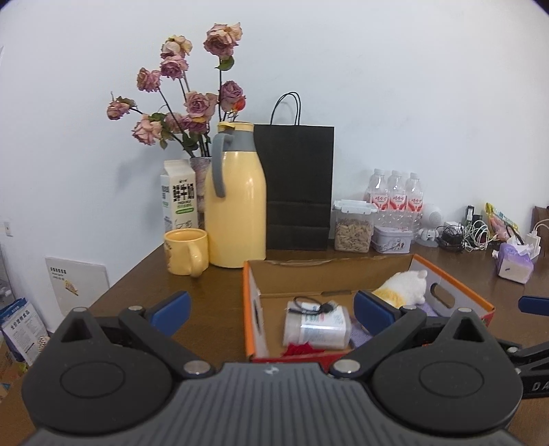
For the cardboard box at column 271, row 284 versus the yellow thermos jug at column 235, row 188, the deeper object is the yellow thermos jug.
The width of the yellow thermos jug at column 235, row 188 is 13.3 cm.
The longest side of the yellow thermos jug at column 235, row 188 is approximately 31.1 cm.
